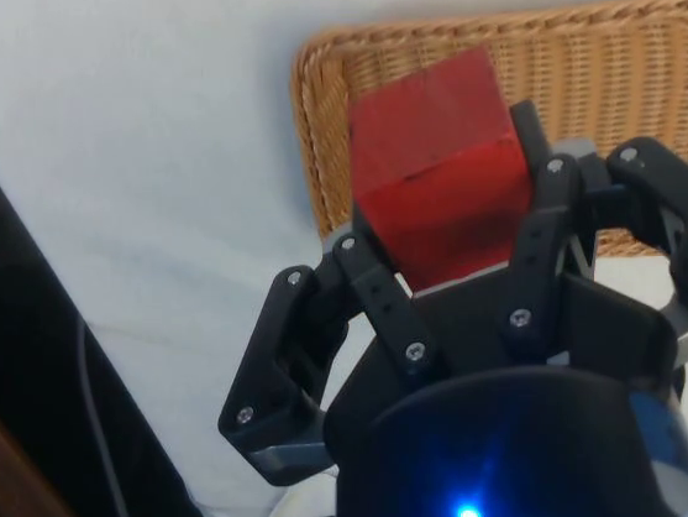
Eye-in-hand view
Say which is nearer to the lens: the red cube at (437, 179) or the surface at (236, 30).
red cube at (437, 179)
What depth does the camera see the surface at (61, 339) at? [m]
1.426
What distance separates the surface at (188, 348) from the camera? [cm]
72.9
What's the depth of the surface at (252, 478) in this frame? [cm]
88.2
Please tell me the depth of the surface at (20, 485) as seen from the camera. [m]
0.970
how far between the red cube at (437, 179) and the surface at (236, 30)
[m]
0.368
